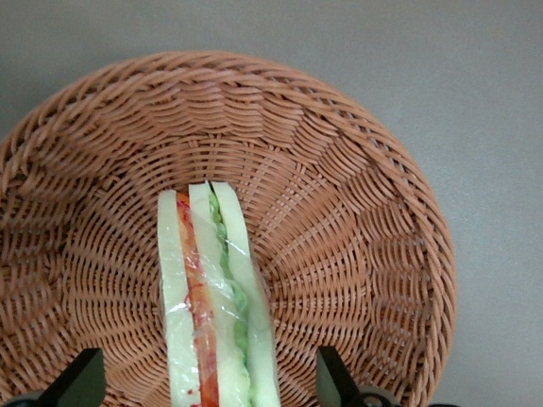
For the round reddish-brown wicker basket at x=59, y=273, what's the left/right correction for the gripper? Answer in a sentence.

In the left-right direction, the round reddish-brown wicker basket is displaced from the claw by 4.9 inches to the left.

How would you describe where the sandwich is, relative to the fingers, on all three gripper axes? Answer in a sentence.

Along the gripper's own axes, the sandwich is offset from the fingertips by 0.2 inches to the left, 0.4 inches up and 0.4 inches forward.

